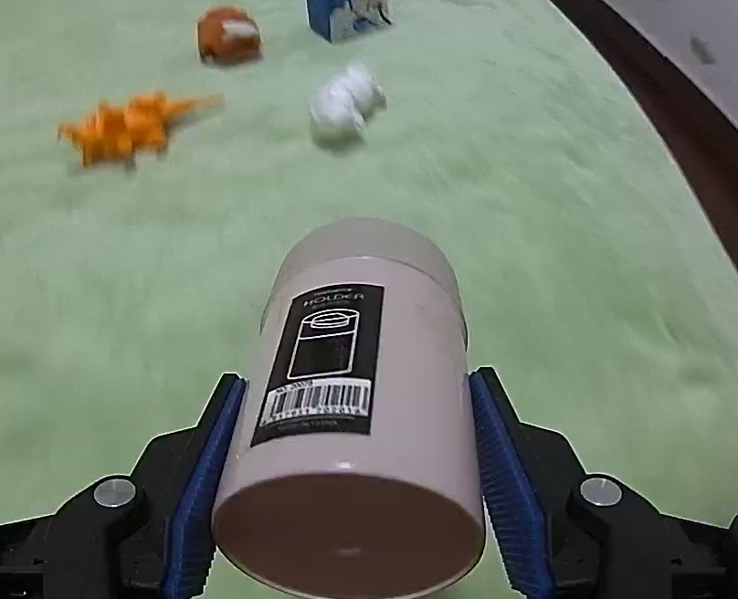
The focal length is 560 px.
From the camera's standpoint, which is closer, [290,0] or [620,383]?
[620,383]

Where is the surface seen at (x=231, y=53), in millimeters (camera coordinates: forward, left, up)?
(438, 117, 208)

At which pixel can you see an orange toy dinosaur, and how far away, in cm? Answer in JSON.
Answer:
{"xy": [132, 125], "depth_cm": 34.6}

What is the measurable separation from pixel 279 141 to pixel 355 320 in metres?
0.30

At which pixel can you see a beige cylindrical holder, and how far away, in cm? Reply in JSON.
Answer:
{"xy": [356, 415], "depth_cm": 8.4}

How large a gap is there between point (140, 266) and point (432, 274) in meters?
0.22

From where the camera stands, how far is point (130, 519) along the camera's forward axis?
0.07 metres

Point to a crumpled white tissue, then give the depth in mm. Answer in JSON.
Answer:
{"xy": [346, 102], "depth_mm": 370}

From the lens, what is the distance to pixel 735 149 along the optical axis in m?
1.38

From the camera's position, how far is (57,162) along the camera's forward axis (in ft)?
1.13

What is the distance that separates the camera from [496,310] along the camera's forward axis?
295mm

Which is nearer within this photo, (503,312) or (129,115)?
(503,312)

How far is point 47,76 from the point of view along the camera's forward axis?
420mm

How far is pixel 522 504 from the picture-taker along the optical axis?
0.08 metres

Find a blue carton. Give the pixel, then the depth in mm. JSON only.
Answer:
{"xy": [349, 4], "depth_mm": 471}

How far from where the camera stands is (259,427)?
0.09 m

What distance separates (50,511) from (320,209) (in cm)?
22.5

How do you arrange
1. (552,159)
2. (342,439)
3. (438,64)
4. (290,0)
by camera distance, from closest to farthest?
(342,439) < (552,159) < (438,64) < (290,0)

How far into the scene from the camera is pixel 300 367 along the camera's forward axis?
0.314 feet

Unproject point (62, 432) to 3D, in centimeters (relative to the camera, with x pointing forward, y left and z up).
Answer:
(22.8, 14.0, -6.4)

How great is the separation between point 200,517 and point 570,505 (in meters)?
0.05

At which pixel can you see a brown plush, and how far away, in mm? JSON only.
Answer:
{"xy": [228, 36], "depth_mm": 427}
